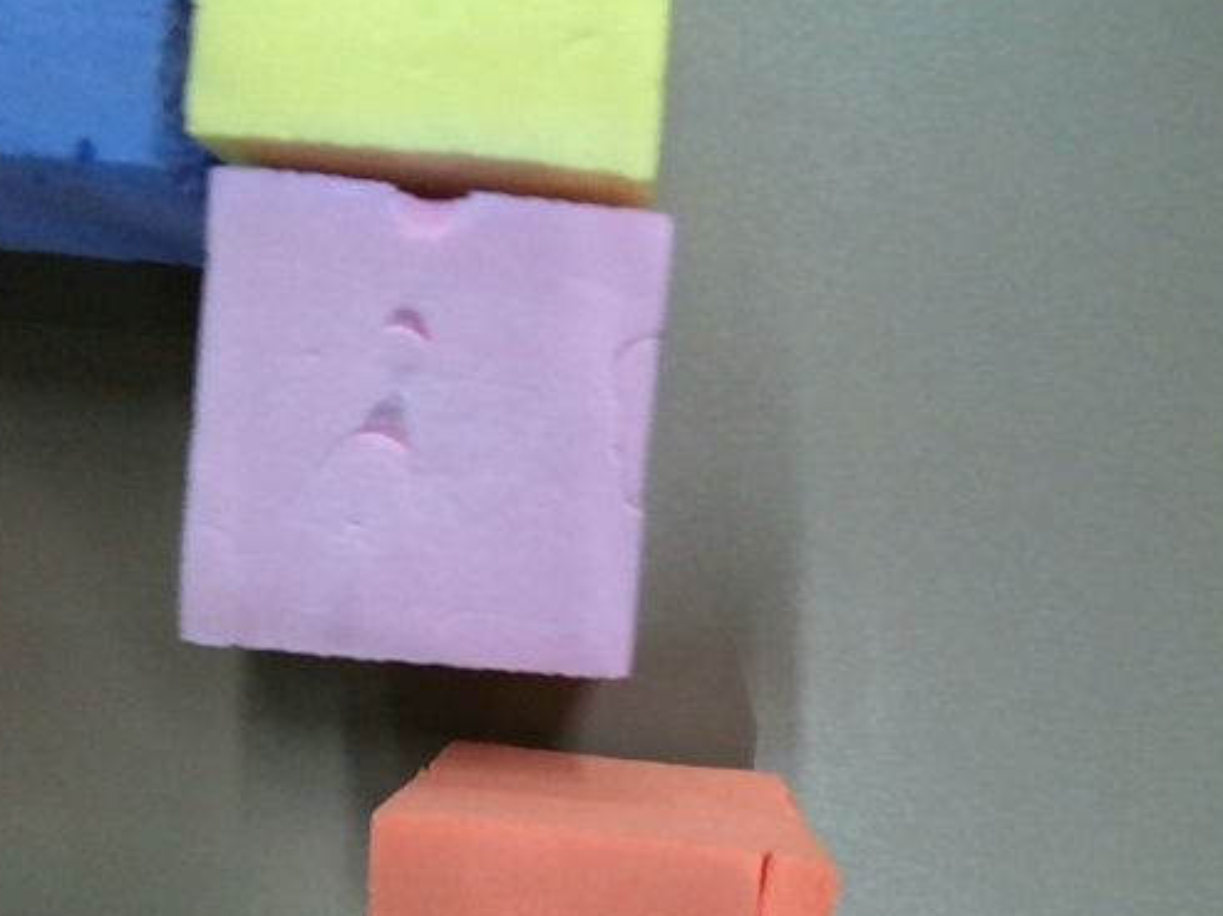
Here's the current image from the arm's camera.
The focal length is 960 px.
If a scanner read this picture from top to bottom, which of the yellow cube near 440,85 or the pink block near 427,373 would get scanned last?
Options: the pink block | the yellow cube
the pink block
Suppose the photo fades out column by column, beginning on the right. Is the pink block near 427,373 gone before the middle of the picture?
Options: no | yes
no
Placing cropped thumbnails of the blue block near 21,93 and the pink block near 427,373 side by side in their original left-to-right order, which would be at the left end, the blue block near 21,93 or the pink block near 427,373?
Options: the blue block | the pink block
the blue block
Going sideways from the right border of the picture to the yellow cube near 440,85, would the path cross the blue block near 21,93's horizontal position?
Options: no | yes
no
